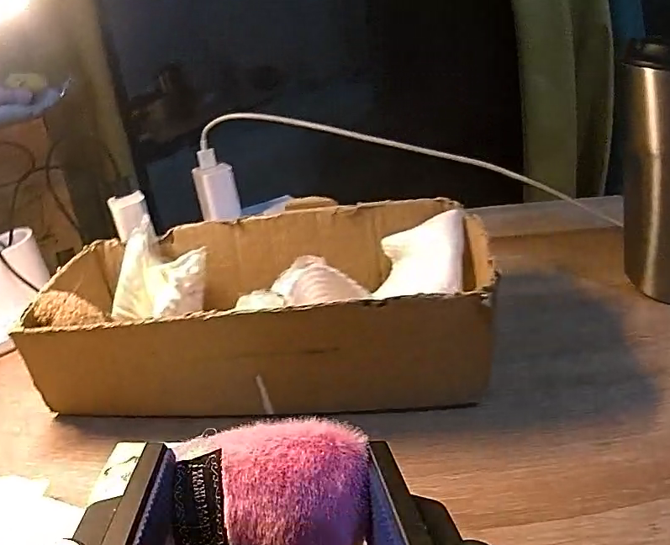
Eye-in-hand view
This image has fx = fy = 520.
range delta pixel [271, 312] minus the pink plush keychain at pixel [272, 526]: 12.4 centimeters
farther from viewpoint pixel [224, 56] vs pixel [25, 168]: pixel [224, 56]
more remote of pixel [418, 409] and pixel [71, 159]: pixel [71, 159]
pixel [175, 477] camera range: 10.7 centimeters
